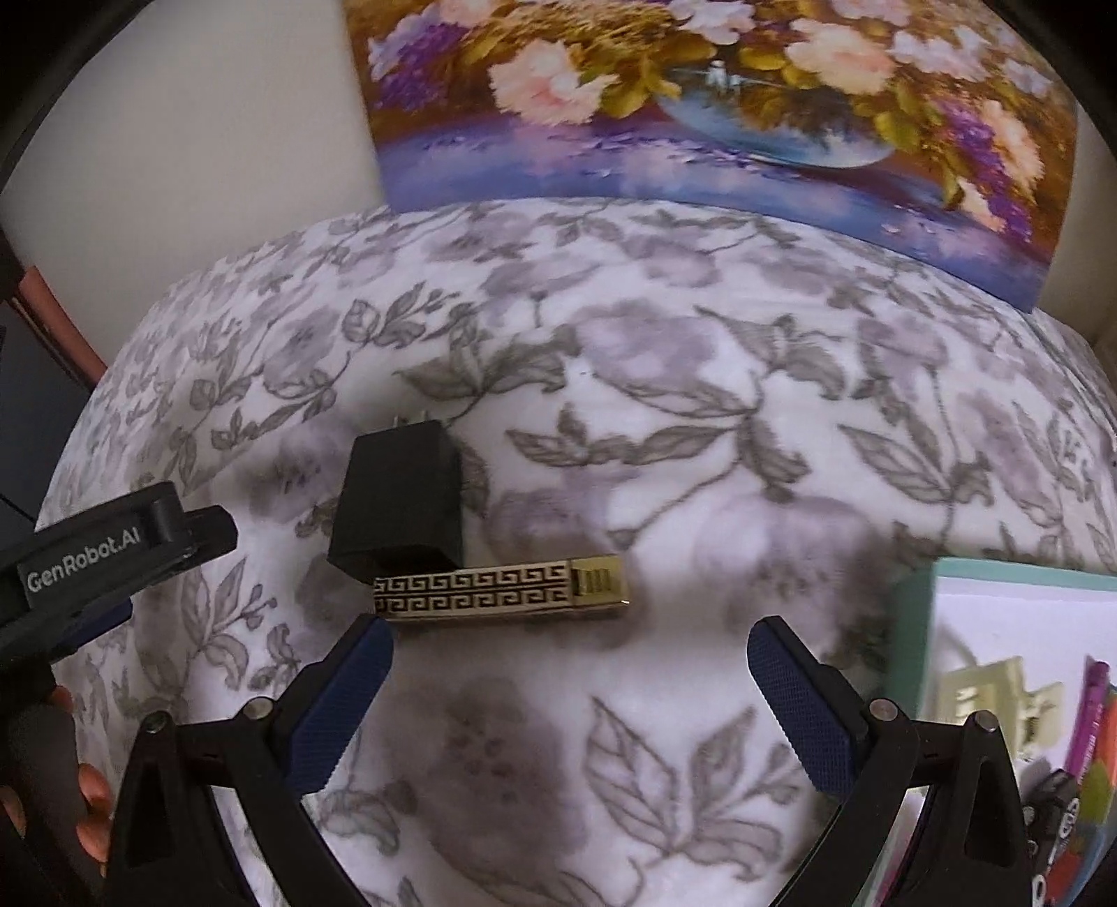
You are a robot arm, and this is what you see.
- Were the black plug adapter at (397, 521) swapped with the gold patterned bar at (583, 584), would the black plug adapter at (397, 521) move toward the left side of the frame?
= no
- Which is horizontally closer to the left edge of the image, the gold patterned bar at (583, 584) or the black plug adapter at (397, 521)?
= the black plug adapter
